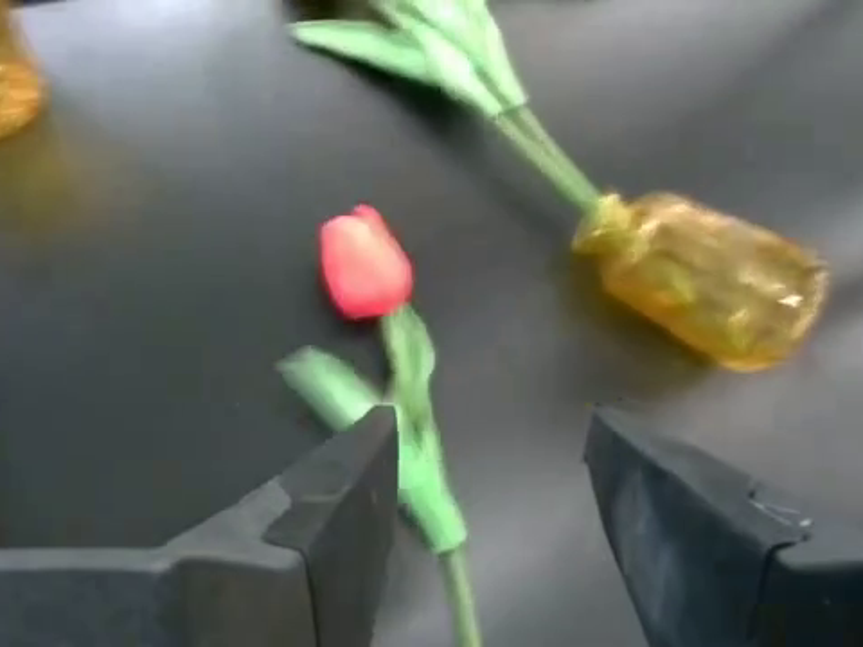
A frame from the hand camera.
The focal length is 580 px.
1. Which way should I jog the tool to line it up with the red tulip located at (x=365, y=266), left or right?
left
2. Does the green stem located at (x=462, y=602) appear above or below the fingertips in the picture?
below
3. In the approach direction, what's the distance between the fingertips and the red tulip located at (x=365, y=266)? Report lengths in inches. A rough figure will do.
6
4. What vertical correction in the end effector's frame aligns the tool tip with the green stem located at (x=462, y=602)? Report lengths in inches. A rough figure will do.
down 5
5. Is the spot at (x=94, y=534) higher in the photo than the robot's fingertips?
no
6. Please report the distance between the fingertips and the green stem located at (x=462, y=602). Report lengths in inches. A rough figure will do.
7
